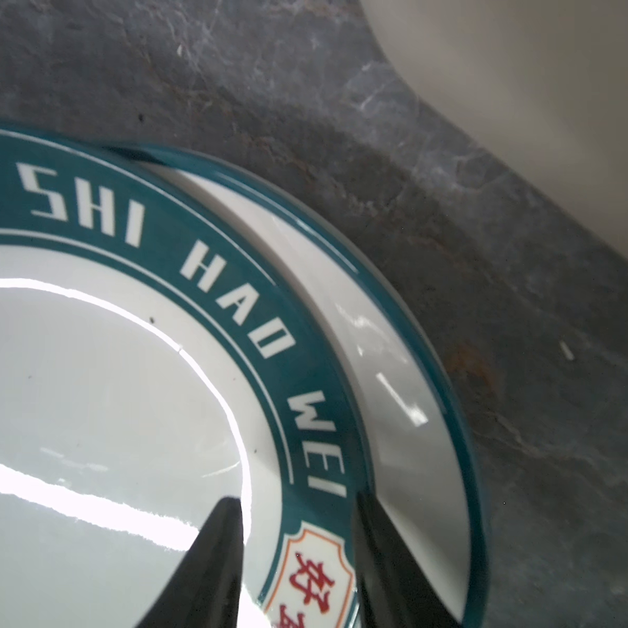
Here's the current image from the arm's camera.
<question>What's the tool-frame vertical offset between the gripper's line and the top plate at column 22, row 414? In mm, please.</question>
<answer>7 up</answer>
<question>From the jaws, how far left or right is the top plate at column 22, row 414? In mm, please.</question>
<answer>88 left</answer>
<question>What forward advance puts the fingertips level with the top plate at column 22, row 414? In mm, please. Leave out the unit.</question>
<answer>28</answer>
